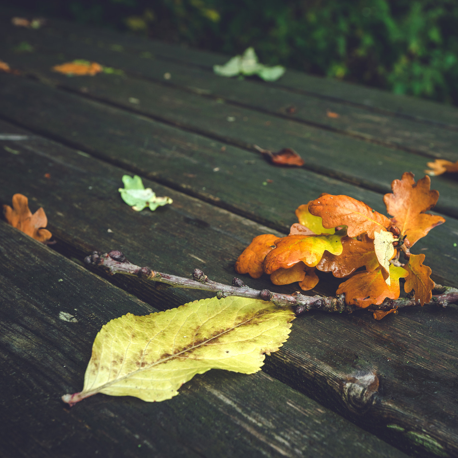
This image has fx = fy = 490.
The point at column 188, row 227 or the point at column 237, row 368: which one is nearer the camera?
the point at column 237, row 368
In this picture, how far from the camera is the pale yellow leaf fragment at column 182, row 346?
approx. 19.5 cm
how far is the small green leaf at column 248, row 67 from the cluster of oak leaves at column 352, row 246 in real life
approx. 38.5 cm
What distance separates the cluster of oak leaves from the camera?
approx. 22.0 cm
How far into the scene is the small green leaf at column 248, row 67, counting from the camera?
approx. 55.4 cm
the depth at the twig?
approx. 21.2 cm
